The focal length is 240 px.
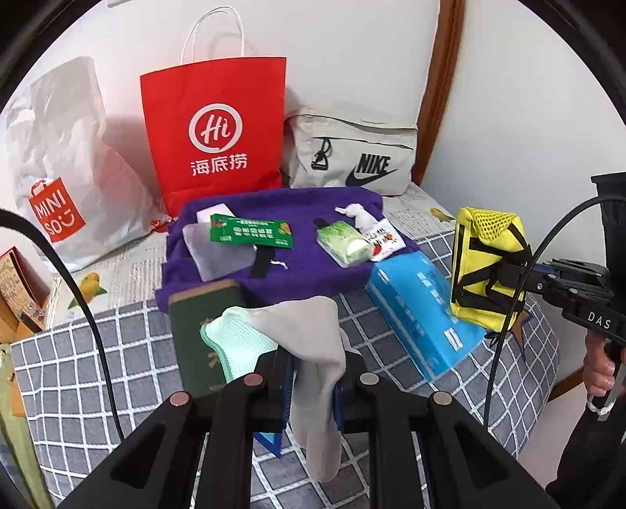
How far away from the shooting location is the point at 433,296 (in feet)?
0.842

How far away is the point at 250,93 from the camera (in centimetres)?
28.4

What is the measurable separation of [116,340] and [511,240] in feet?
1.353

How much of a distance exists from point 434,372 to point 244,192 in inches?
16.06

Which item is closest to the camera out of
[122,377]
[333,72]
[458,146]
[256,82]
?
[122,377]

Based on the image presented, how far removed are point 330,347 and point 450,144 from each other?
0.769 m

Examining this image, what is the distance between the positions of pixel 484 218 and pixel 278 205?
0.344 metres

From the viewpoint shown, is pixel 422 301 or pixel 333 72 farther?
pixel 333 72

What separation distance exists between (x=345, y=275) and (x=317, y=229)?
0.426ft

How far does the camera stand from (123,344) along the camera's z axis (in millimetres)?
217

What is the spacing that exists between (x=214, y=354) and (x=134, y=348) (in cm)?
13.3

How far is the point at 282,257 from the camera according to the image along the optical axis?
345 mm

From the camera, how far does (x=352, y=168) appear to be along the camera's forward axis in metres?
0.436

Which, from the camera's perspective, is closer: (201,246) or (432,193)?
(201,246)

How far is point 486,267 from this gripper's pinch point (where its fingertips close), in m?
0.159

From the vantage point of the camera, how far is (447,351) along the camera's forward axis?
0.695 ft

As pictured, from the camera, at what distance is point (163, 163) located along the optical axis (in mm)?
314

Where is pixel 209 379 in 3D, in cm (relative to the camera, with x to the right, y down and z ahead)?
(-8.0, 8.6, 16.9)

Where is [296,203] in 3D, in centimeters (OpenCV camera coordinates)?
(-2.3, -12.7, 43.1)

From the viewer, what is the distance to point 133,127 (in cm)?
32.1

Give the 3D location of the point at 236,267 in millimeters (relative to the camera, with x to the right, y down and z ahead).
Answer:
(-97, -7, 313)

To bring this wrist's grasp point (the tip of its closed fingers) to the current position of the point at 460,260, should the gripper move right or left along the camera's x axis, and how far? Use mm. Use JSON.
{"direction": "right", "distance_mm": 133}

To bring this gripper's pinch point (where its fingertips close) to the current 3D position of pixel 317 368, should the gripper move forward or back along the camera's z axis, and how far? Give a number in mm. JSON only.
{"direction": "back", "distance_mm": 40}

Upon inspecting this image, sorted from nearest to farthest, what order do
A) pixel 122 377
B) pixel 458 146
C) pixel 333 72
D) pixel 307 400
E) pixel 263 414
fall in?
1. pixel 263 414
2. pixel 307 400
3. pixel 122 377
4. pixel 333 72
5. pixel 458 146

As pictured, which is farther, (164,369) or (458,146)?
(458,146)

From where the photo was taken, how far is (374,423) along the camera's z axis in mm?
60

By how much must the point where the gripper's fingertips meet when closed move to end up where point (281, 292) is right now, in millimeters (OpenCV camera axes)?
(-31, -11, 150)
